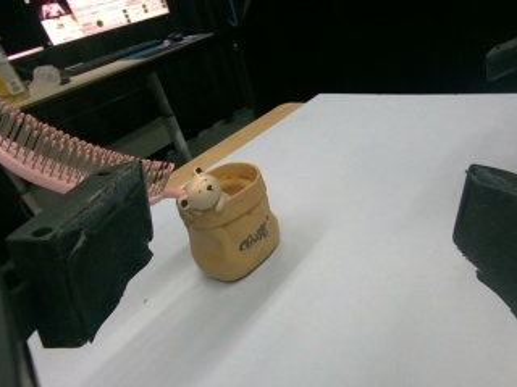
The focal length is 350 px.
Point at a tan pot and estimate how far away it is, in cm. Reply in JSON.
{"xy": [233, 234], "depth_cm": 28.8}
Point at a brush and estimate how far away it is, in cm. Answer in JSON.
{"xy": [42, 155], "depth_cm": 20.8}
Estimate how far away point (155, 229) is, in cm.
41.6
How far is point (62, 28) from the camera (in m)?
1.430
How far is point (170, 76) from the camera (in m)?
2.220
